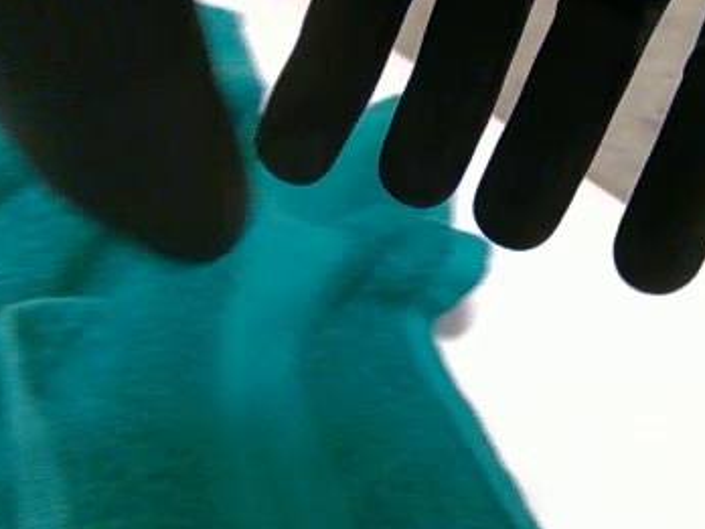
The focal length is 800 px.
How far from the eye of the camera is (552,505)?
0.264m

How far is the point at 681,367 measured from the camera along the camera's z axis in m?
0.403

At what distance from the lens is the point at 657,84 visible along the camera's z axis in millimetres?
594

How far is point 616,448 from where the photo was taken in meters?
0.310

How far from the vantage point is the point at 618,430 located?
32.2 centimetres

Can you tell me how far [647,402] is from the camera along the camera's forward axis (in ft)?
1.158

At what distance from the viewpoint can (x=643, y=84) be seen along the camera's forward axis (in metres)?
0.599
